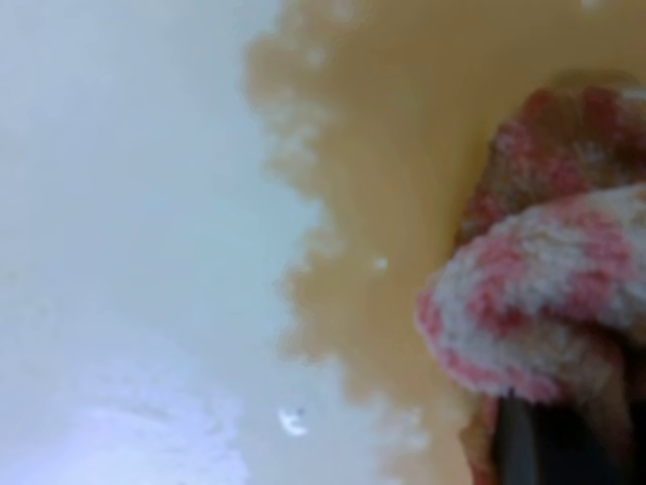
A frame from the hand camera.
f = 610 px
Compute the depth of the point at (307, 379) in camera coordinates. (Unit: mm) 138 mm.
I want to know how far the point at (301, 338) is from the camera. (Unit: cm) 13.7 cm.
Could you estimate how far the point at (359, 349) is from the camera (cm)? 13.4 cm.
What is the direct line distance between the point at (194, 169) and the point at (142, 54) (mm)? 26 mm.
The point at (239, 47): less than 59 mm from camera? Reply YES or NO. NO.
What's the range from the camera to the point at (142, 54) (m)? 0.132 m.
